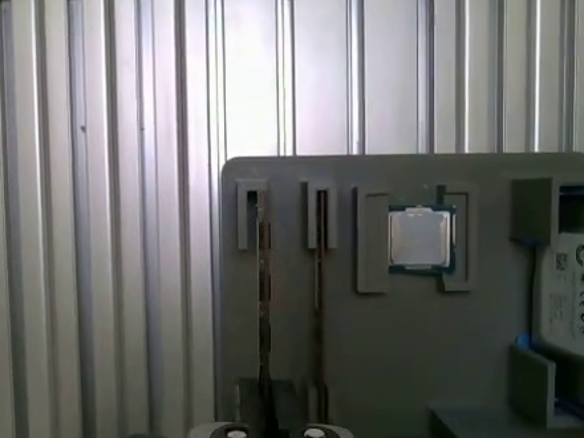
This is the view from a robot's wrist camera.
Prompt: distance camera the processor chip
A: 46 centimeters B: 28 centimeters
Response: B

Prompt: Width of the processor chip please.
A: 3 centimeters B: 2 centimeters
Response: A

